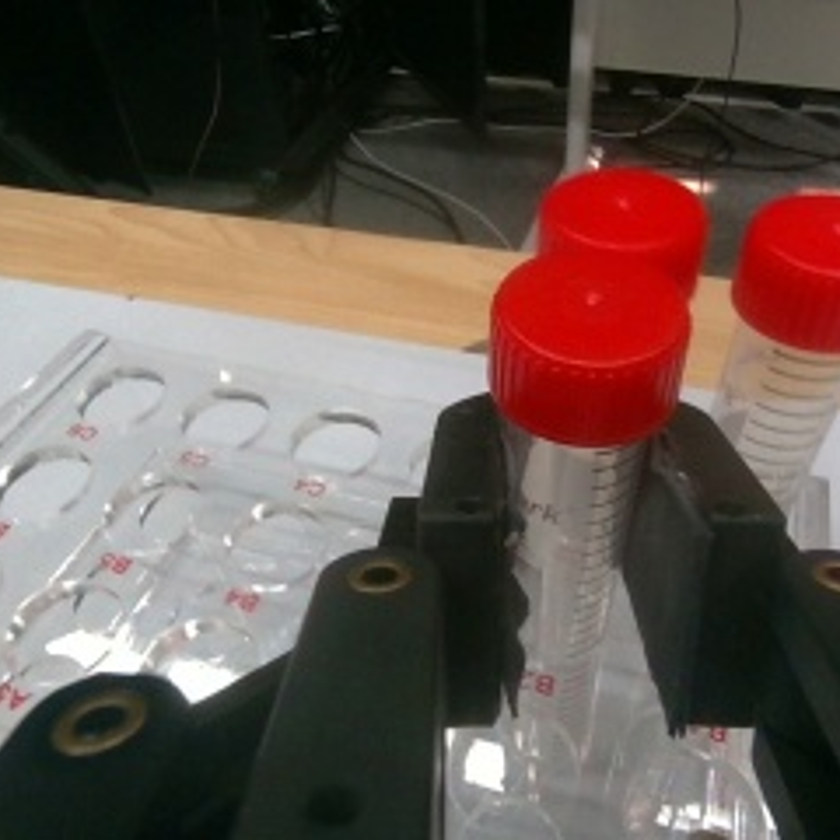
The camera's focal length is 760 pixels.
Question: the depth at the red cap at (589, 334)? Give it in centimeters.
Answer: 6.5 cm.

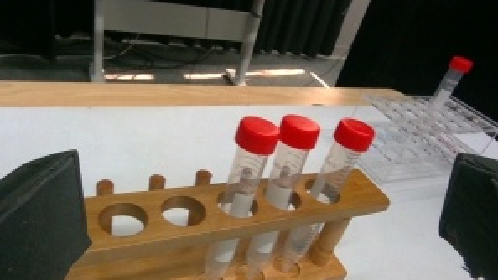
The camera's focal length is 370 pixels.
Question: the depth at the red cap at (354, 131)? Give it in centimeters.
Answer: 19.8 cm.

